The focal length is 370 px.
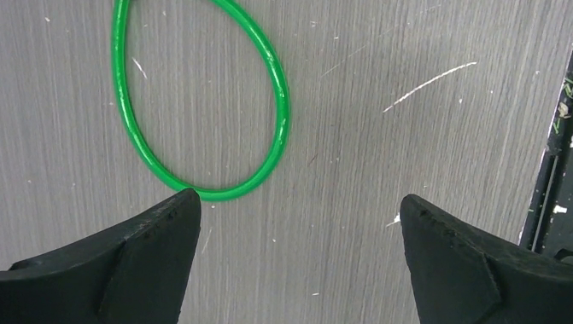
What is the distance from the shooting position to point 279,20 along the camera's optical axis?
1.042 feet

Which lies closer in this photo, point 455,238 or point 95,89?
point 455,238

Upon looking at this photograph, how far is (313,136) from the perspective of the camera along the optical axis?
334 mm

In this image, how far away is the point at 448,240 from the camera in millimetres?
97

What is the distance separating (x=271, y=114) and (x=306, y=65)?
56mm

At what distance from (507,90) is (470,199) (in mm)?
93

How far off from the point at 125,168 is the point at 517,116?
0.387 m

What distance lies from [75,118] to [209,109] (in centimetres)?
17.3

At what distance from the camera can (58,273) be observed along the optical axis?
2.67 inches

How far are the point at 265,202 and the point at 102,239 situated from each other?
275 mm

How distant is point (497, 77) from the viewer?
27.3cm

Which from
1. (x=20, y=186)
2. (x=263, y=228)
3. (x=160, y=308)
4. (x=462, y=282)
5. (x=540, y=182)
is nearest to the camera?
(x=462, y=282)

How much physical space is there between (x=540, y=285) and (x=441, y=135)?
0.257 meters

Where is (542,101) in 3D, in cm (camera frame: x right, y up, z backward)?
(19.4, 4.5, -26.7)

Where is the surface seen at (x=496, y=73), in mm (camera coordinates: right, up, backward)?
(161, 68, -272)

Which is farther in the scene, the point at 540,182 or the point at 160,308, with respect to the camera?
the point at 540,182

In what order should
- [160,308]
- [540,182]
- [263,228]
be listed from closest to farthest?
1. [160,308]
2. [540,182]
3. [263,228]

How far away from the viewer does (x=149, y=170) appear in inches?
15.99

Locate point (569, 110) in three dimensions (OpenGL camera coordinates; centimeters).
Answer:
(21.1, 3.9, -26.3)

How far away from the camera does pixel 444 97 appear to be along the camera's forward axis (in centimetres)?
28.9

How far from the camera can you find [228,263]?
0.403m

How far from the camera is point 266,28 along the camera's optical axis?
0.323 m

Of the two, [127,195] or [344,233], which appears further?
[127,195]
